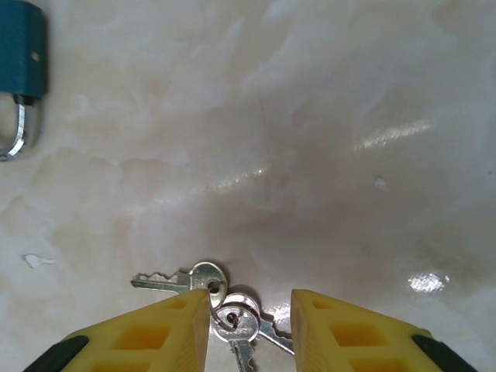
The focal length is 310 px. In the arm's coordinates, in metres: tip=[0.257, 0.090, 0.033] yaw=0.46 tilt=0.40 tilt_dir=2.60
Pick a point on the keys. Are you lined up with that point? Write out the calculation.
Keys: pixel (200, 276)
Spot straight below the gripper: (264, 272)
Offset right in the picture ≈ -0.026 m
Offset up in the picture ≈ -0.004 m
Picture right, in the arm's axes = (cos(yaw), sin(yaw)) = (cos(0.46), sin(0.46)) = (0.896, 0.444)
Picture up, in the arm's axes = (-sin(yaw), cos(yaw)) = (-0.444, 0.896)
Move = offset right * picture right + offset up * picture up = -0.026 * (0.896, 0.444) + (-0.004) * (-0.444, 0.896) = (-0.022, -0.015) m
Target = tip + move = (0.257, 0.090) + (-0.022, -0.015) = (0.235, 0.075) m
Length of the move = sqrt((-0.022)^2 + (-0.015)^2) = 0.027 m
Lined up (within 0.02 m)? 0.027 >= 0.02, so no
